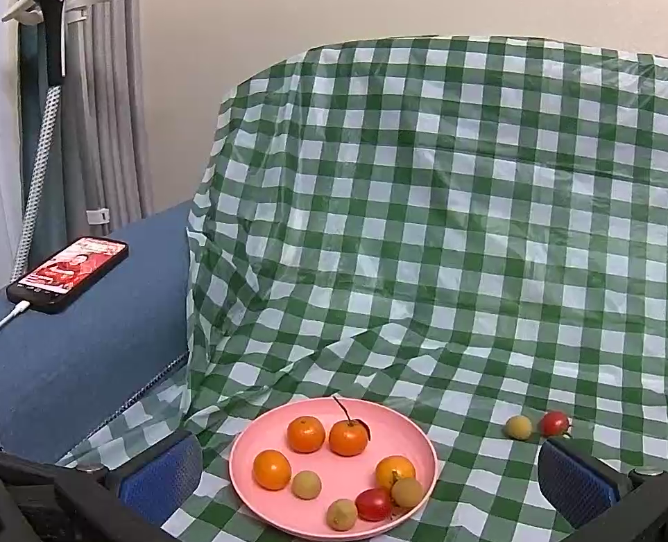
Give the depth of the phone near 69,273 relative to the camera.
Around 515mm.
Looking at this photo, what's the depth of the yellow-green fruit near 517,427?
Around 515mm.
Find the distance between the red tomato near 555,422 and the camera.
Around 507mm.
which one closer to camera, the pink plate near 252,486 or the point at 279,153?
The pink plate near 252,486.
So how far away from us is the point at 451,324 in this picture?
Around 722mm.
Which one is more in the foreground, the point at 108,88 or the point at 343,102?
The point at 343,102.
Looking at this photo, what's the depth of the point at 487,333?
Around 696mm.
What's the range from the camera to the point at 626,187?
Around 677mm.
